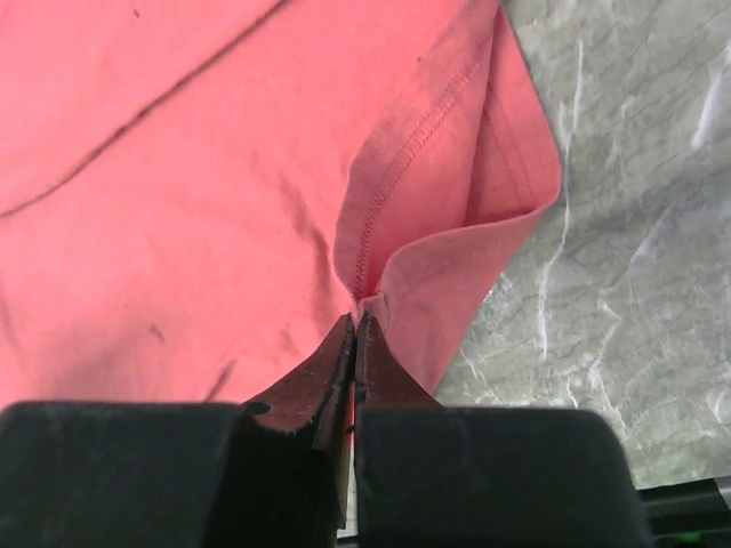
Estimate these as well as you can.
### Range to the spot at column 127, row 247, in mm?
279 millimetres

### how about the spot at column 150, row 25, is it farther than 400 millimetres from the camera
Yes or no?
no

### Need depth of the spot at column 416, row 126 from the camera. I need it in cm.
18.6 centimetres

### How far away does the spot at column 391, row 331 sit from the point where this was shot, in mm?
179 millimetres

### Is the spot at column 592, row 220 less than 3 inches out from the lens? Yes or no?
no

